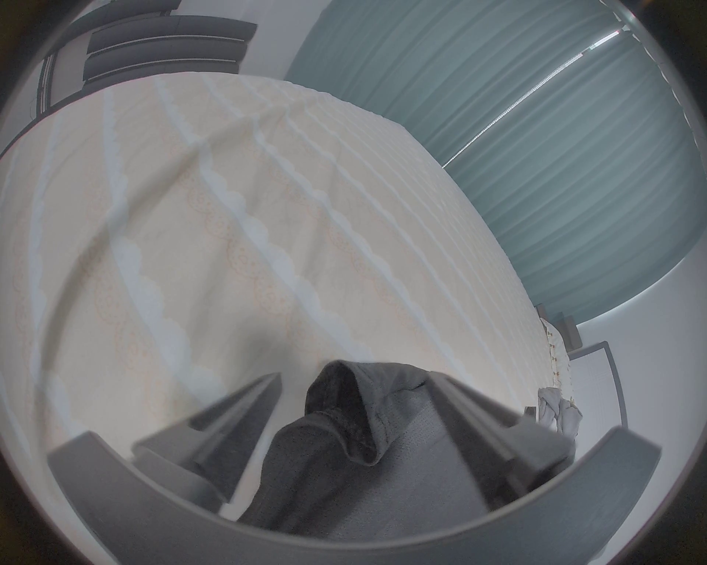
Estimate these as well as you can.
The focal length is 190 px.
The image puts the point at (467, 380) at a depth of 182 mm.
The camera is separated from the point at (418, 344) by 159 mm.
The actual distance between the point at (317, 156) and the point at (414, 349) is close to 235 mm.
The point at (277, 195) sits 141 mm from the camera.
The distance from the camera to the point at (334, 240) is 155 mm.
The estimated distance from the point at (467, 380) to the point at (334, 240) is 208 mm.
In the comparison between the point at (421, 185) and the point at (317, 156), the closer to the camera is the point at (317, 156).
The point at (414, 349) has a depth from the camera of 153 mm.
